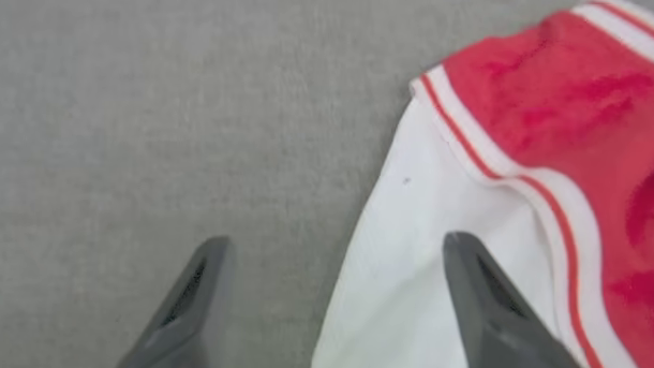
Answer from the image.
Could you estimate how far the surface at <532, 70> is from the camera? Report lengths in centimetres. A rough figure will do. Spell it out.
twenty-two centimetres
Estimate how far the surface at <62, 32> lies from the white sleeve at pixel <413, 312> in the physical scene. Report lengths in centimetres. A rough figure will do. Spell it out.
twenty-three centimetres
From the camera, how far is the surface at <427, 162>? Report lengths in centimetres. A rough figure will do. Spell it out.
twenty-one centimetres
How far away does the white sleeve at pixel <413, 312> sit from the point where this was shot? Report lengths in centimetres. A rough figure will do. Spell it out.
nineteen centimetres
